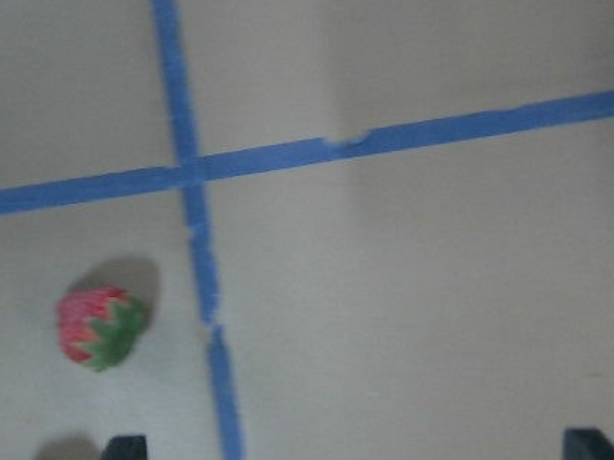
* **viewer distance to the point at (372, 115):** 259 mm
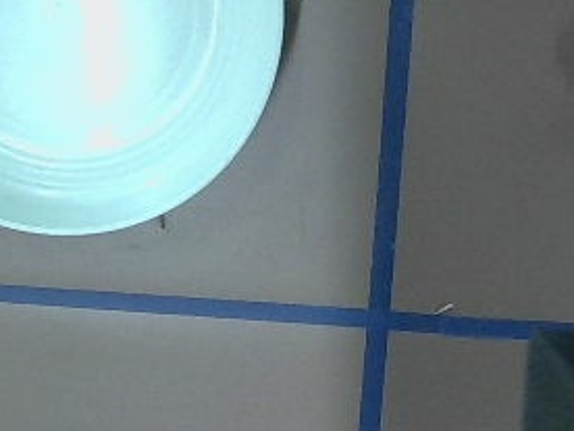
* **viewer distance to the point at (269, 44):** 397 mm
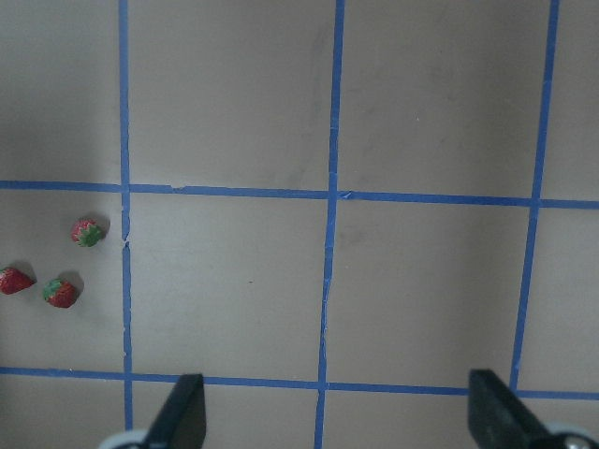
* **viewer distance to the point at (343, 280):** 521 mm
